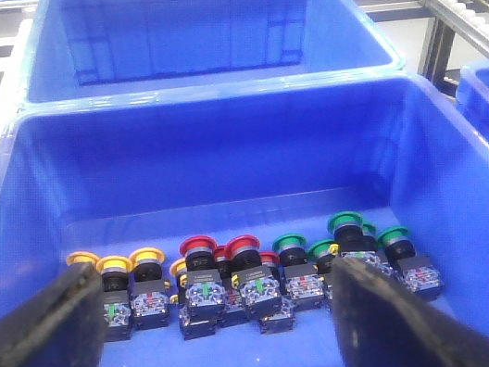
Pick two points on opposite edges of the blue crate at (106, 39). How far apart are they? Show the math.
True size ~ 43.1 cm
Opposite edges: (27, 45), (380, 32)
Size in pixels = sqrt((380 - 27)**2 + (45 - 32)**2) = 353 px
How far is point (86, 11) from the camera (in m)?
0.696
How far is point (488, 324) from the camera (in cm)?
40.5
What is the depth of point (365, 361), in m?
0.098
